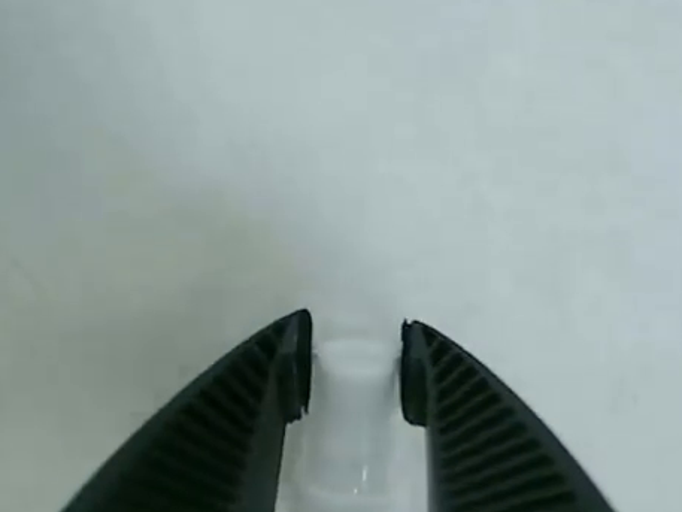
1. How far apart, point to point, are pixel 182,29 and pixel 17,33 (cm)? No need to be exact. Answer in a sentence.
Between pixel 182,29 and pixel 17,33, the distance is 3 centimetres.
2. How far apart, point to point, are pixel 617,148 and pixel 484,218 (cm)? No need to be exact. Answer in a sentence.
Between pixel 617,148 and pixel 484,218, the distance is 3 centimetres.
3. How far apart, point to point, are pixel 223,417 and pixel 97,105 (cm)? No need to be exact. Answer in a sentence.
Between pixel 223,417 and pixel 97,105, the distance is 7 centimetres.
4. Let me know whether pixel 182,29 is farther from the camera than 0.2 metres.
no
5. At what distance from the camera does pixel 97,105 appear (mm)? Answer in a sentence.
Looking through the camera, pixel 97,105 is about 140 millimetres away.
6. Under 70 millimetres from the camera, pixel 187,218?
no
